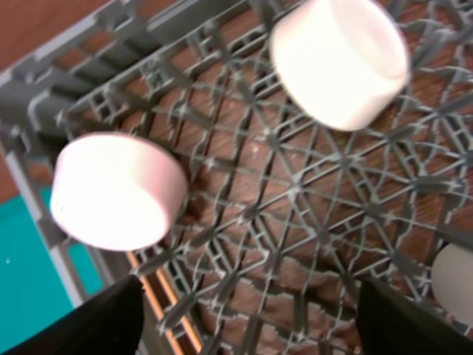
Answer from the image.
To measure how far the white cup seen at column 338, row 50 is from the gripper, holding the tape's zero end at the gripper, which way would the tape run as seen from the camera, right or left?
right
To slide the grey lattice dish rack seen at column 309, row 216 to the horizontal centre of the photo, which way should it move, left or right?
left
